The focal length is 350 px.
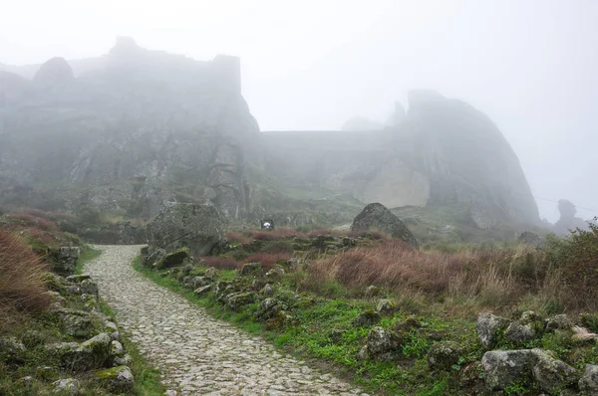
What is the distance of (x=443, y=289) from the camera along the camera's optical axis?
10.8 meters

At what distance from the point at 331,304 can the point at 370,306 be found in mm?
1182

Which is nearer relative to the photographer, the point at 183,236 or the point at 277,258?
the point at 277,258

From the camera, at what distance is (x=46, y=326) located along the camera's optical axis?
6.31 meters

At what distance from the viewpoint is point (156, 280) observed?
57.8 feet

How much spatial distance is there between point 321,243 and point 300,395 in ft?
57.6

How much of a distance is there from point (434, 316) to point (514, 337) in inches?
102

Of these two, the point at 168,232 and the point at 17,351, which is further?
the point at 168,232

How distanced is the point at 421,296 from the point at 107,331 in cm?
769

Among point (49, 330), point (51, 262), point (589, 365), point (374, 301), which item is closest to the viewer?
point (589, 365)

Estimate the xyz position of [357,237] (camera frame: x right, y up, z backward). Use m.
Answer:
(4.38, -2.96, -26.48)

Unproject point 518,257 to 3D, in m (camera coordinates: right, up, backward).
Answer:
(7.03, -1.90, -11.27)

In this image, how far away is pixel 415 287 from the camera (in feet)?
35.4

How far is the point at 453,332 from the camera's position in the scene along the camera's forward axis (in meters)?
6.51

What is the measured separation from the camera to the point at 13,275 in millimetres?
6770

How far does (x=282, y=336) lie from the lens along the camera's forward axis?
8.43 m

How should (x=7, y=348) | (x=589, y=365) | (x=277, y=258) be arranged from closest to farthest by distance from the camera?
(x=589, y=365), (x=7, y=348), (x=277, y=258)

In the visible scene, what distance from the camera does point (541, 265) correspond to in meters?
10.7

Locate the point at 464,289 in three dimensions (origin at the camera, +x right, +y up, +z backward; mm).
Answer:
(4739, -2604, -10062)

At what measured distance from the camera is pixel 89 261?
23.7 m

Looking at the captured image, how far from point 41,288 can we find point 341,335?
646cm

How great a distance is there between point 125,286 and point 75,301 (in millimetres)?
6980

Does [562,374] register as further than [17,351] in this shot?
No
